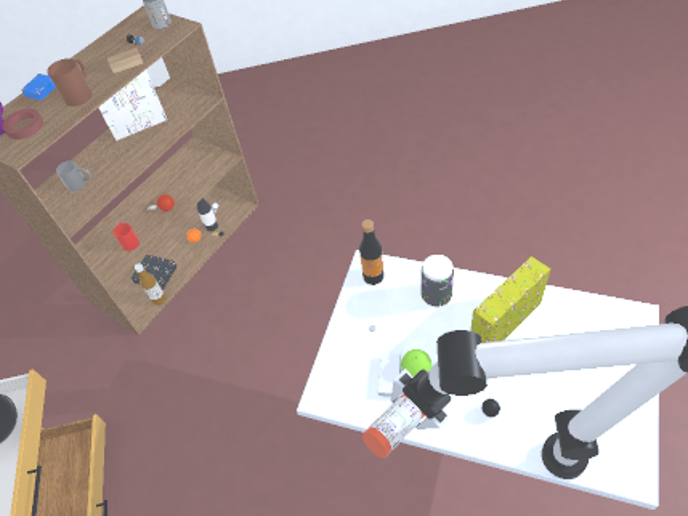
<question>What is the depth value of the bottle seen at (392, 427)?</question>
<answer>about 3.7 feet</answer>
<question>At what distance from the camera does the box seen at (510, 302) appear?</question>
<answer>about 4.7 feet</answer>
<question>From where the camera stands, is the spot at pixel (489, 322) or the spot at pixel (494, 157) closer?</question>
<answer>the spot at pixel (489, 322)</answer>
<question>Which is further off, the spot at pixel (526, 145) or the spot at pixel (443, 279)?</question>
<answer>the spot at pixel (526, 145)</answer>
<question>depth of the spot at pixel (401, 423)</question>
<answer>about 3.8 feet</answer>
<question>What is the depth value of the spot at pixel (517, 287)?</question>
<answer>about 4.8 feet</answer>
